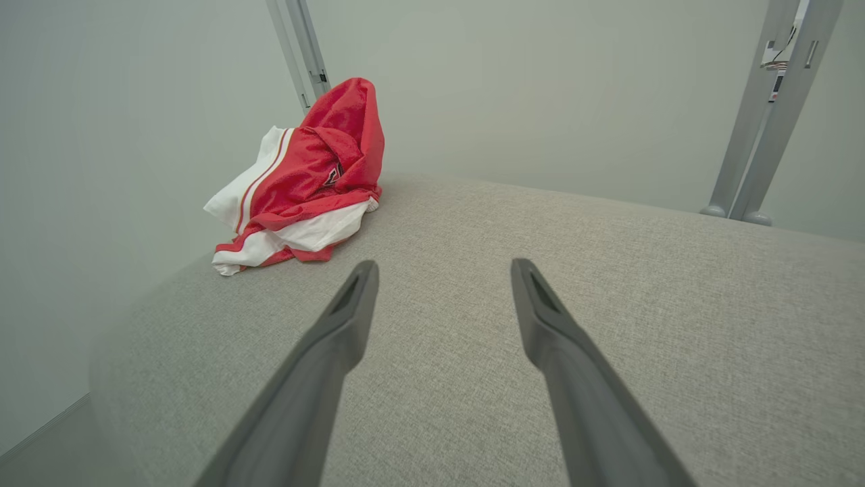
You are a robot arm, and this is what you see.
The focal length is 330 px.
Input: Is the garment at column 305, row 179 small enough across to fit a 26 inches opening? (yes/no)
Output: yes
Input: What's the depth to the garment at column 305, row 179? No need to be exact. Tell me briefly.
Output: Somewhere near 15 inches.
